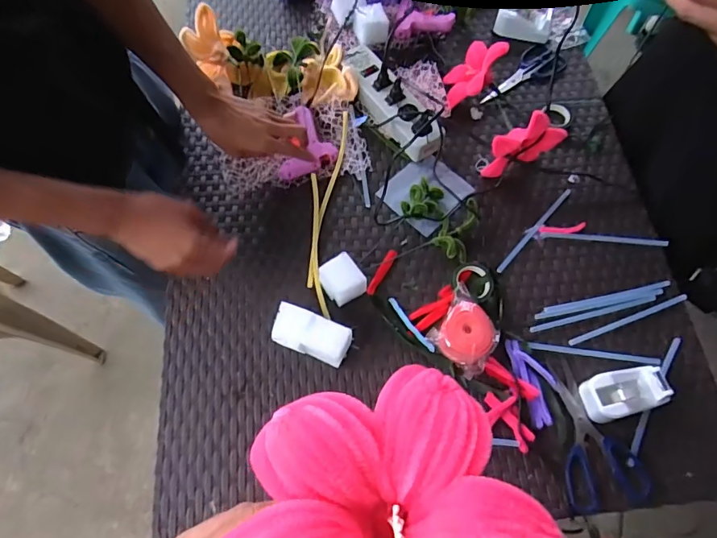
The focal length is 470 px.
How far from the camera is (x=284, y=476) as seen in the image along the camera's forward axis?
0.158 meters

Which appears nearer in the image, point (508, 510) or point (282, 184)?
point (508, 510)

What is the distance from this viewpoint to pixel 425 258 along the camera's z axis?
70.5 centimetres

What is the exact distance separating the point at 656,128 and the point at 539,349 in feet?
1.380

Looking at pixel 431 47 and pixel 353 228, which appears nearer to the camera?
pixel 353 228

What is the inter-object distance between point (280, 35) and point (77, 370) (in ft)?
3.465

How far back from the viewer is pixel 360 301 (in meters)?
0.670

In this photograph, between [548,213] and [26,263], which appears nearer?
[548,213]

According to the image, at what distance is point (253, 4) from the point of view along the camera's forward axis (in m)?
0.930

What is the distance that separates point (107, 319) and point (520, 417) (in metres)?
1.207

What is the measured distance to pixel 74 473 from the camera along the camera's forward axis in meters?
1.285

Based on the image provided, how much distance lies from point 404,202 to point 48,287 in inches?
51.00

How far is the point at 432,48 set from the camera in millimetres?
862

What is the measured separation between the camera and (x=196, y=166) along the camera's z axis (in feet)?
2.545

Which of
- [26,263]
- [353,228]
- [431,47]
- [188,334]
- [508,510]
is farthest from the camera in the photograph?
[26,263]

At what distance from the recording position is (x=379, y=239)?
2.348 feet

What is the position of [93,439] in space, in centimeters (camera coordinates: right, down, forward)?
(-73.2, 47.1, 131.2)

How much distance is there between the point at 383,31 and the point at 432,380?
808 mm

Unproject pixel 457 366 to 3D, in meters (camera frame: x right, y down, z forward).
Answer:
(0.130, 0.128, 0.625)

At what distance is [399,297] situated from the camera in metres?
0.677

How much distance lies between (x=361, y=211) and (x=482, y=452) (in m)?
0.594

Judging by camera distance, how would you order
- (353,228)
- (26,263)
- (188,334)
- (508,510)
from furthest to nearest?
(26,263), (353,228), (188,334), (508,510)

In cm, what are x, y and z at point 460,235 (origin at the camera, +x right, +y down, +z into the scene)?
(15.5, -5.1, 72.3)
